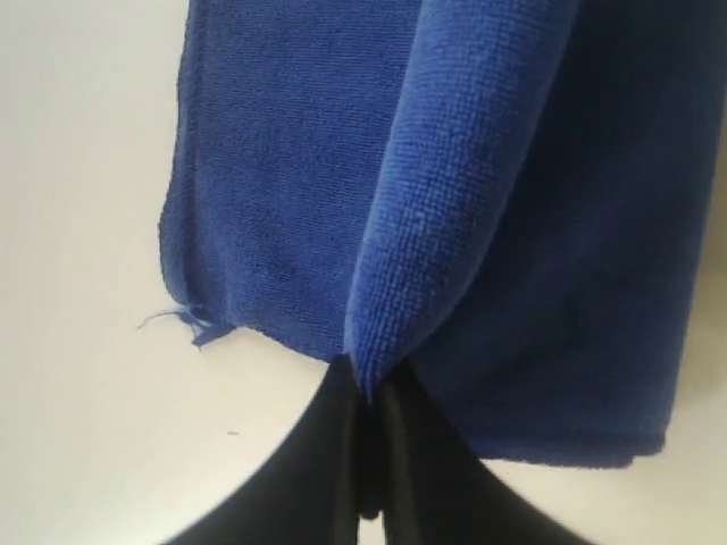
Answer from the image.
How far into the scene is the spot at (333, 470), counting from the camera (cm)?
roughly 7.5 centimetres
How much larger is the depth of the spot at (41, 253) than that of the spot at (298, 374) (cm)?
roughly 7.2 centimetres
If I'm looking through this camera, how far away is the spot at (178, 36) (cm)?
roughly 24.8 centimetres
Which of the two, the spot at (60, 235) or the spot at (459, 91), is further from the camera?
the spot at (60, 235)
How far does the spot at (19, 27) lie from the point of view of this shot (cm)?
roughly 30.4 centimetres
